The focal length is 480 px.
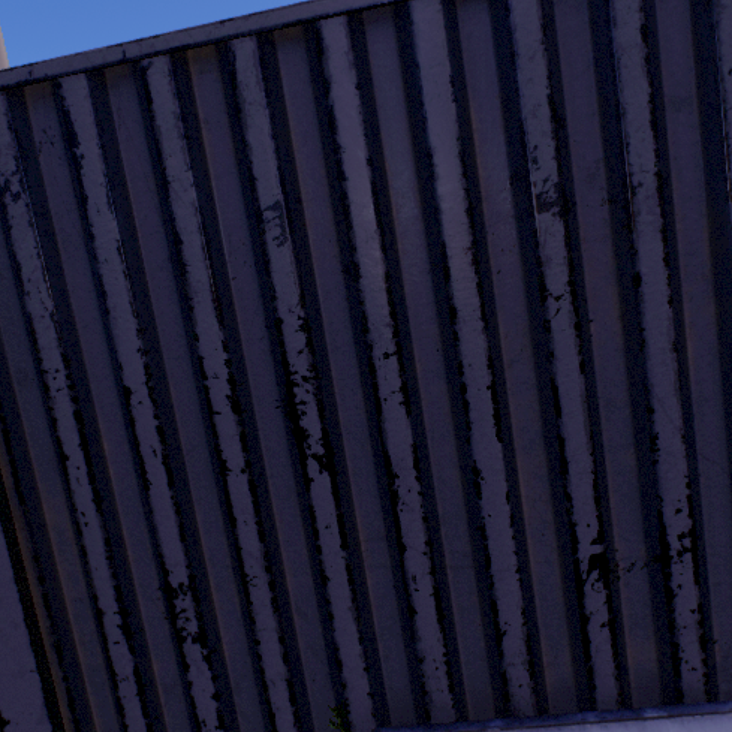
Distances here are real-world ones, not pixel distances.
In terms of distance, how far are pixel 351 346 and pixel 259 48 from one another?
0.95m

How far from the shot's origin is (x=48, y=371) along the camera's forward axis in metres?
1.65

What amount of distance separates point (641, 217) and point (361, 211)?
842mm

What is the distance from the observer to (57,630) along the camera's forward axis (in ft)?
5.84

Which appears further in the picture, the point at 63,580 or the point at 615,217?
the point at 63,580

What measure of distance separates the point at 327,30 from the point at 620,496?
172 centimetres

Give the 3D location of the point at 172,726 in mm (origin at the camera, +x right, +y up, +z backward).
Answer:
(-723, -1352, -1815)

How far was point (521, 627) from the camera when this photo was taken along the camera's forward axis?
1613 mm

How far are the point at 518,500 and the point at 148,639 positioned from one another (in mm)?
1433

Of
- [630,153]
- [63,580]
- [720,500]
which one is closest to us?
[630,153]

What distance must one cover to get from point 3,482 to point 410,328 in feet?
5.03

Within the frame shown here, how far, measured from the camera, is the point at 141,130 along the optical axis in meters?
1.55

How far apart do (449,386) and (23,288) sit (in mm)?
1463

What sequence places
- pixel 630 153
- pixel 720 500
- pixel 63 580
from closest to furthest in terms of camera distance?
pixel 630 153
pixel 720 500
pixel 63 580

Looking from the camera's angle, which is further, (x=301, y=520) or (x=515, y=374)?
(x=301, y=520)

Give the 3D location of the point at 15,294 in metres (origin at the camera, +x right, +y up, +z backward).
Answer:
(-1.20, 0.25, -1.66)

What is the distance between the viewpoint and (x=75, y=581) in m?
1.78

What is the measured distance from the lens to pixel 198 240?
5.08ft

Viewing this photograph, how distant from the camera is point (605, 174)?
4.73ft

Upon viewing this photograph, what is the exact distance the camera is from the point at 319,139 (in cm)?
151

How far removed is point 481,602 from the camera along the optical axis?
5.39 feet

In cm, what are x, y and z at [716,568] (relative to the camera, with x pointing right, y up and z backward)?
(115, -66, -156)

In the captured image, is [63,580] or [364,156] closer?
[364,156]
